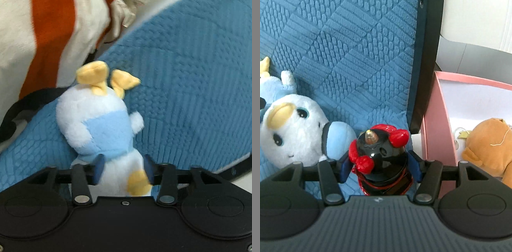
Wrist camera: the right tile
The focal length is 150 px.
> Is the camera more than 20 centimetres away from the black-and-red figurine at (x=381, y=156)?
no
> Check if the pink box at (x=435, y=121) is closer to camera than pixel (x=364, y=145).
no
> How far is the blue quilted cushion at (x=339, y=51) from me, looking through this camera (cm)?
roughly 21.2 centimetres
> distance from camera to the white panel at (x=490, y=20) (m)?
roughly 0.131 metres
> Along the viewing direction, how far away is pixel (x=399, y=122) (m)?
roughly 0.299 metres
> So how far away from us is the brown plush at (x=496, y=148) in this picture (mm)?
roughly 185 millimetres
